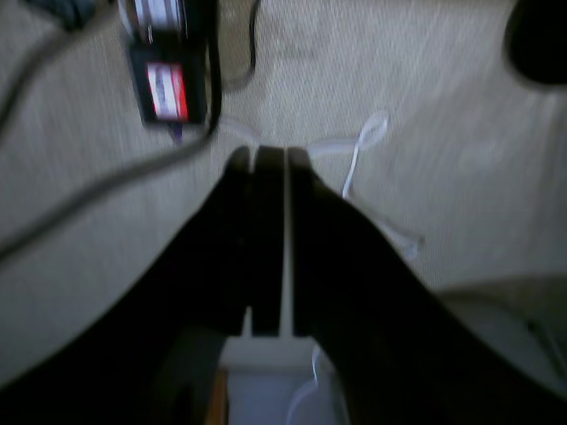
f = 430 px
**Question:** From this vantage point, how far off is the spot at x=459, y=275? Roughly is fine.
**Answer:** 1250mm

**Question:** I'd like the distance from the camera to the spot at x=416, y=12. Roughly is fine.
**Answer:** 693mm

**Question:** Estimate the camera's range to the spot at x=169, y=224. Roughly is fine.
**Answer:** 1059mm

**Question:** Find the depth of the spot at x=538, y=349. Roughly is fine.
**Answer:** 1458mm

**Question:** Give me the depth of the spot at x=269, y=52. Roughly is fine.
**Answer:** 738mm

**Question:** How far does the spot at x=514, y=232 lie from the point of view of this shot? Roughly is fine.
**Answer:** 1110mm

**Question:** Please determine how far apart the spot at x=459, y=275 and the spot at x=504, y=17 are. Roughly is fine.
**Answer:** 755mm

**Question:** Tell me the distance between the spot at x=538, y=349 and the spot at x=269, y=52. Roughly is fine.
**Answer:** 1361mm

